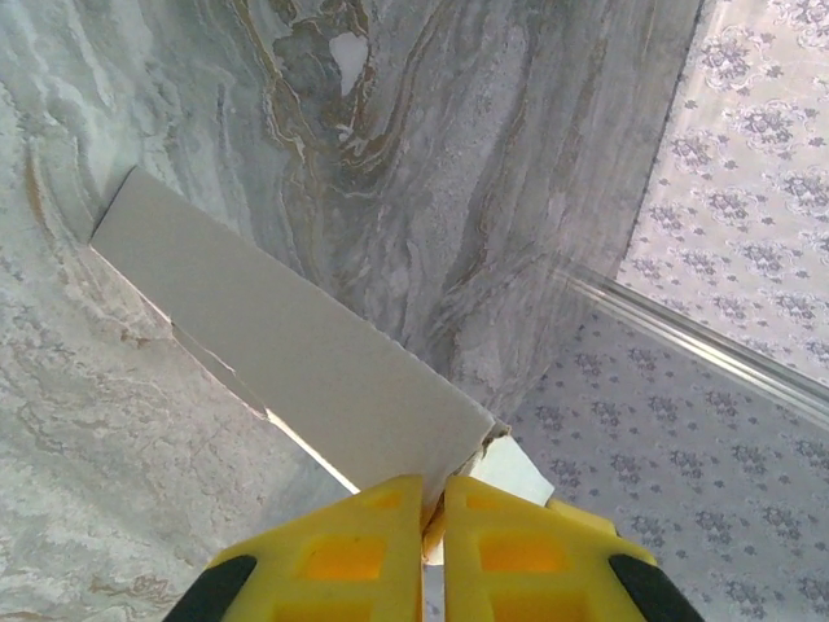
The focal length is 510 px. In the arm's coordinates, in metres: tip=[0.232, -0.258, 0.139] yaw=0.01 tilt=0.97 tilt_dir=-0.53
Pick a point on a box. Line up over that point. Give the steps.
Box: pixel (298, 351)
Going straight down, the gripper lands at: (252, 358)
Offset right in the picture ≈ 0.005 m
Offset up in the picture ≈ 0.008 m
Picture right, in the arm's axes = (cos(yaw), sin(yaw)) = (cos(0.01), sin(0.01)) = (1.000, 0.010)
Picture up, in the arm's axes = (-sin(yaw), cos(yaw)) = (-0.010, 1.000)
Move = offset right × picture right + offset up × picture up = 0.005 × (1.000, 0.010) + 0.008 × (-0.010, 1.000) = (0.005, 0.008) m
Goal = tip + move = (0.232, -0.258) + (0.005, 0.008) = (0.237, -0.250) m
Length of the move = √(0.005² + 0.008²) = 0.009 m
Lined up before the move (within 0.02 m)? 0.009 < 0.02, so yes
